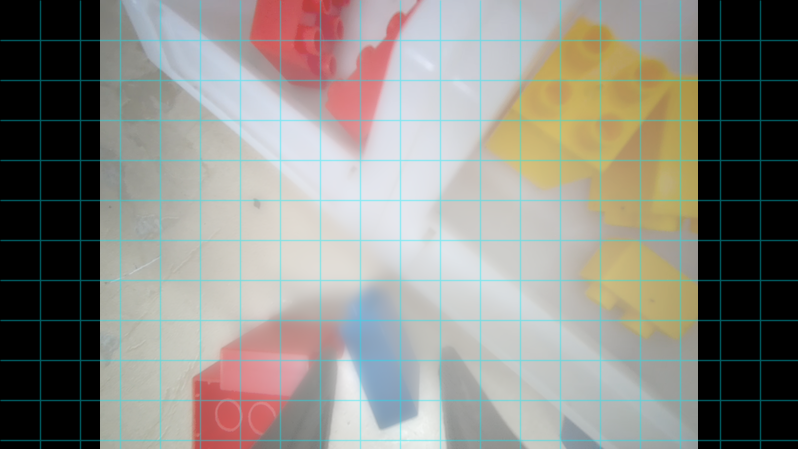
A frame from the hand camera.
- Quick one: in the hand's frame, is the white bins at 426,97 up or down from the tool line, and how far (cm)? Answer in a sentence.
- It's 8.6 centimetres up.
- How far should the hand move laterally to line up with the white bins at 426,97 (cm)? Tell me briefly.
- 0.8 centimetres right, more or less.
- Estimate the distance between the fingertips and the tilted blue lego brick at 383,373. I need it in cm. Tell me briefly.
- Approximately 0.3 centimetres.
